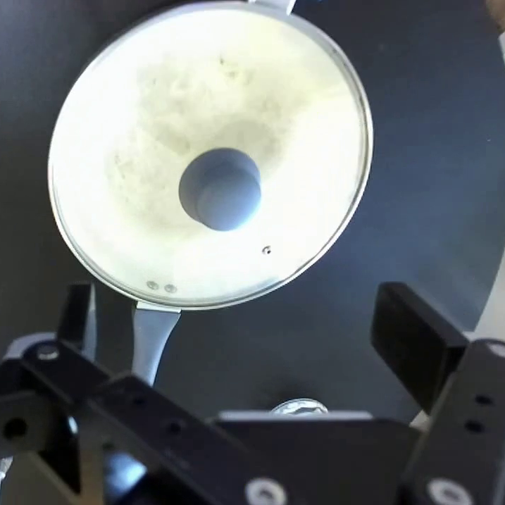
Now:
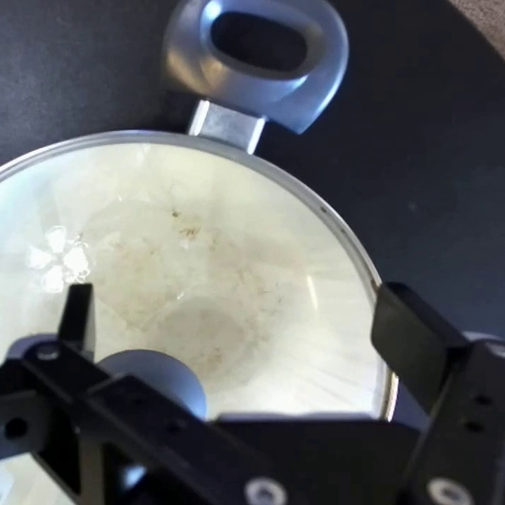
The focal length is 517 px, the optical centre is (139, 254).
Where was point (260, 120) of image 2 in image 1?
out of view
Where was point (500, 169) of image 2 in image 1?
[444, 19]
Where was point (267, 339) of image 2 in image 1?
[281, 151]
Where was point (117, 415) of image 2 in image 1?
on the gripper
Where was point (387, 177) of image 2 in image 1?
[369, 27]
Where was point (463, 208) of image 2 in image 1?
[418, 48]
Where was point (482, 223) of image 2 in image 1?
[429, 59]
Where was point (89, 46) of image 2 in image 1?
out of view
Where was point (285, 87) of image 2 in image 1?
out of view
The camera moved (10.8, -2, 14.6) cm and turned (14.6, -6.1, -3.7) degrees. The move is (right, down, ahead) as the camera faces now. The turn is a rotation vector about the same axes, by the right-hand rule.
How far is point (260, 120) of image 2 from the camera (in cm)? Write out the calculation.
Same point in image 1: out of view, so can't triangulate
Depth by eye ≈ 26.0 cm
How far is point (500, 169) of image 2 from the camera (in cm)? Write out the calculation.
Same point in image 1: (444, 19)
Lens distortion: small
Without the rotation = (444, 19) rotated by (-14.6, 6.1, 3.7) degrees = (507, 175)
Shift in x = 507 - 500 = 7 px, too small to triangulate
Depth by eye ≈ 31.7 cm
